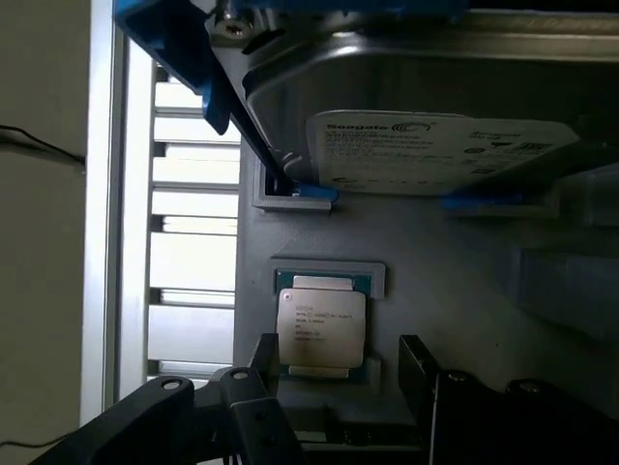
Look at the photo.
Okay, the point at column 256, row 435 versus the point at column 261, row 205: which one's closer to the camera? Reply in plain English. The point at column 256, row 435 sits closer.
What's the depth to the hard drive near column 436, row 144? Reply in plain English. Its depth is about 3.6in.
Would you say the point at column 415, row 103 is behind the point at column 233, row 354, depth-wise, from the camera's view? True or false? False
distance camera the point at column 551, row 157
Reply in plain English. 3.9in from the camera.
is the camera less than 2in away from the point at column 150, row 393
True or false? False
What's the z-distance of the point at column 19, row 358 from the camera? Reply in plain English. Looks like 17.5in.
